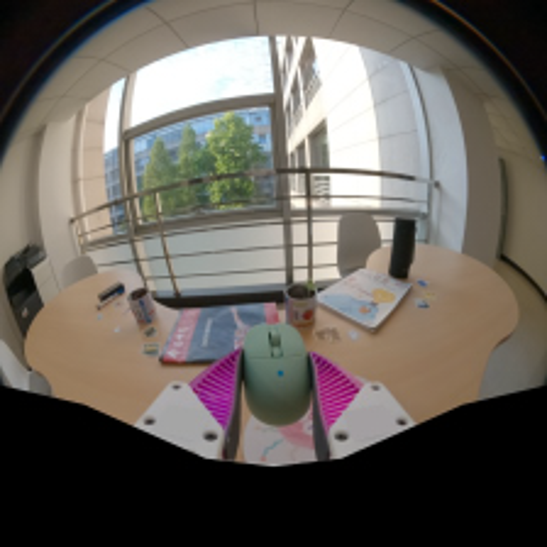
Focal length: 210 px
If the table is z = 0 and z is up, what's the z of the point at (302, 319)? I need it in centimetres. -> approx. 2.5 cm
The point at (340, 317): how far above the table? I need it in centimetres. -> approx. 0.0 cm
